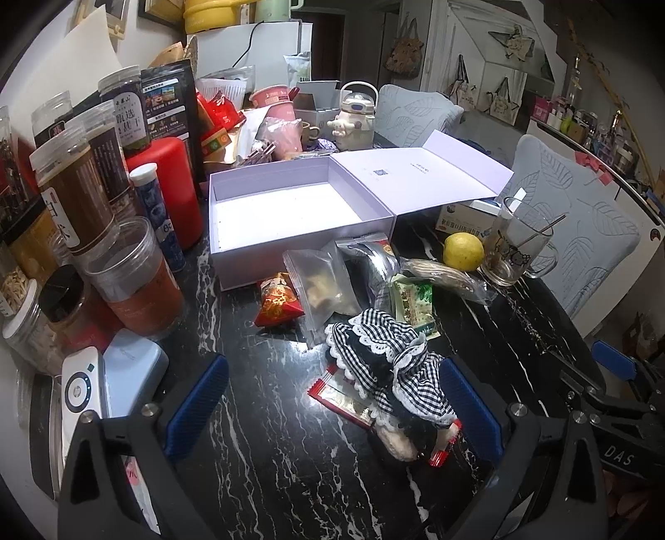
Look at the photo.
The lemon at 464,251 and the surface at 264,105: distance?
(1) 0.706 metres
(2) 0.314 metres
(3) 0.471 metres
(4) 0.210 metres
(3) 0.471 metres
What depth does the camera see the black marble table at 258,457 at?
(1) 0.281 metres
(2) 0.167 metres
(2) 0.167 metres
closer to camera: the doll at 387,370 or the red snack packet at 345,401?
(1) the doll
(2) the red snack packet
(1) the doll
